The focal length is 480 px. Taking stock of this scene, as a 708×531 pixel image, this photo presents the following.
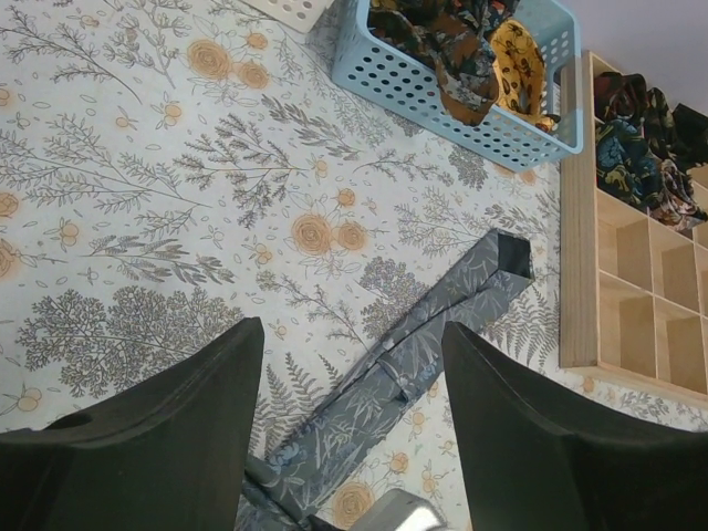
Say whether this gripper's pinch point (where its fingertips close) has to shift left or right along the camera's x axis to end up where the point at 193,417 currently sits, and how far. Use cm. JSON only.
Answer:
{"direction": "left", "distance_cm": 3.0}

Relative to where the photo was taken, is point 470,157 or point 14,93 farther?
point 470,157

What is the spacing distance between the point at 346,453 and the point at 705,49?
706 millimetres

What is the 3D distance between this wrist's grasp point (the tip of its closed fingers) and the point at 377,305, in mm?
306

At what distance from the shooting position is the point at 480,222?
54.5cm

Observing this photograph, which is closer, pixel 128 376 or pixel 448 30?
pixel 128 376

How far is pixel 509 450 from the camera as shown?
8.6cm

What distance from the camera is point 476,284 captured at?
1.683ft

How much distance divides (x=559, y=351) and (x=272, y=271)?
1.181ft

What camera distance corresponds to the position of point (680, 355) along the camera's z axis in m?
0.636

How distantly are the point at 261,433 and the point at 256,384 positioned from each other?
25.9 centimetres

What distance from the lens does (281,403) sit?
0.388 meters

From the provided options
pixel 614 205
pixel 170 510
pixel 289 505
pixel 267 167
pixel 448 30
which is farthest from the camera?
pixel 614 205

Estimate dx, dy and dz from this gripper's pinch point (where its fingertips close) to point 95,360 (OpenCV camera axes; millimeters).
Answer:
(-181, 46, 184)

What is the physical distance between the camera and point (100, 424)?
71mm

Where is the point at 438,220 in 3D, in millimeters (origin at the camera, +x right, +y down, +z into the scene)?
(92, -48, 516)

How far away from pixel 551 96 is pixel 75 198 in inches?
20.85

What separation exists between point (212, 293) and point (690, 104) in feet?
2.561

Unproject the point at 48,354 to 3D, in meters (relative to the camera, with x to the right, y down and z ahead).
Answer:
(-0.206, 0.060, 0.320)

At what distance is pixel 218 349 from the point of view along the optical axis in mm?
116

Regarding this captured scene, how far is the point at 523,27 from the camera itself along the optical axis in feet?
2.013

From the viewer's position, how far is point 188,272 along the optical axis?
37.7cm

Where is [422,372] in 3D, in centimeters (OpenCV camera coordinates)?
(6.4, 10.0, 44.3)

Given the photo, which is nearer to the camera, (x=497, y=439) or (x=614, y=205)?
(x=497, y=439)

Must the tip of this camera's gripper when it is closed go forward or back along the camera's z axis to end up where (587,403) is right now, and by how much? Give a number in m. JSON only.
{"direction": "back", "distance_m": 0.066}

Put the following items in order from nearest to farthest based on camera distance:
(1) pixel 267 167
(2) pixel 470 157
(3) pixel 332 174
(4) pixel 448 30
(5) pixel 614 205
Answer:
(1) pixel 267 167, (3) pixel 332 174, (4) pixel 448 30, (2) pixel 470 157, (5) pixel 614 205

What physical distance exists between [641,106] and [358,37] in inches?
18.45
